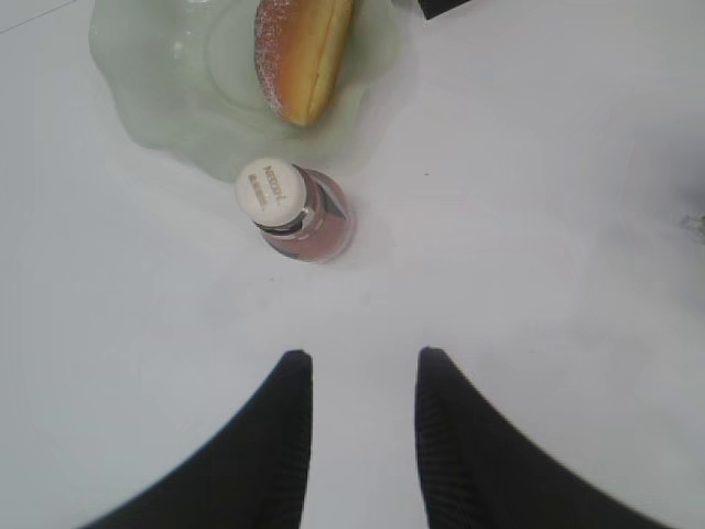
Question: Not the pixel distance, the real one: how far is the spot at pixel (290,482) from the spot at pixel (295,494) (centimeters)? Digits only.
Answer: 1.1

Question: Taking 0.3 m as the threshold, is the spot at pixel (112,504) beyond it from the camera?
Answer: yes

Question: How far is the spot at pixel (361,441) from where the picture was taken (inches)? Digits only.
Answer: 15.8

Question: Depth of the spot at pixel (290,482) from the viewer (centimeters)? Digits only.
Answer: 9.0

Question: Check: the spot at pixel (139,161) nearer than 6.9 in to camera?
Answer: no

